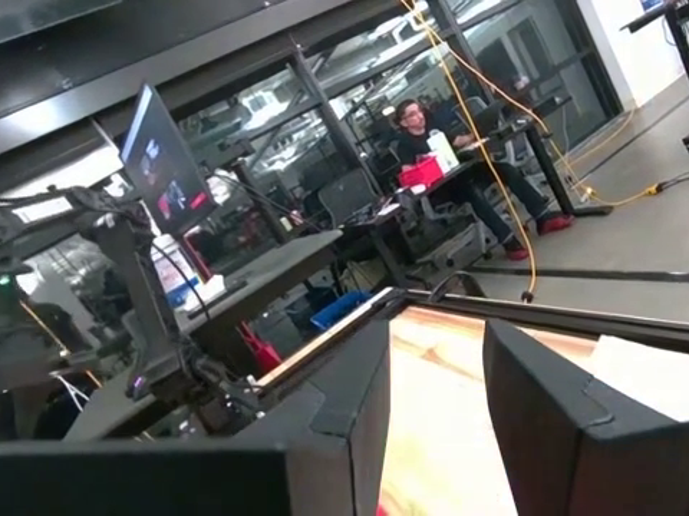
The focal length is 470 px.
The spot at pixel (319, 79) sits 3.9 m from the camera.
The spot at pixel (263, 144) sits deeper in the scene than the spot at pixel (437, 134), by 0.8 m.
The camera is separated from the spot at pixel (260, 270) by 1.4 m.
In the real scene, the spot at pixel (203, 201) and the spot at pixel (263, 144) are separated by 2.7 m, point to point.
Between the spot at pixel (45, 271) and the spot at pixel (203, 201), the more distant from the lens is the spot at pixel (45, 271).
